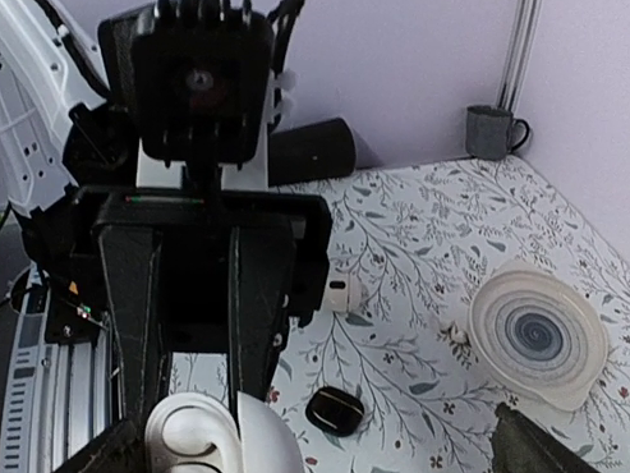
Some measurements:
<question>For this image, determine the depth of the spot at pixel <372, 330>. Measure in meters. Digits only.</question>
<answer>0.486</answer>
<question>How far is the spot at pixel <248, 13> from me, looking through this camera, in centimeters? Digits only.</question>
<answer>9.1</answer>
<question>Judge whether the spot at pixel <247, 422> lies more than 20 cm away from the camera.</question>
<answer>no</answer>
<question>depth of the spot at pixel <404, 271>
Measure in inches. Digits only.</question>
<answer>21.9</answer>
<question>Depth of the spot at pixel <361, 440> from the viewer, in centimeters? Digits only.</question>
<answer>38.8</answer>
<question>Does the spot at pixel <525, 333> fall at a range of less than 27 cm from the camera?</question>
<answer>no</answer>
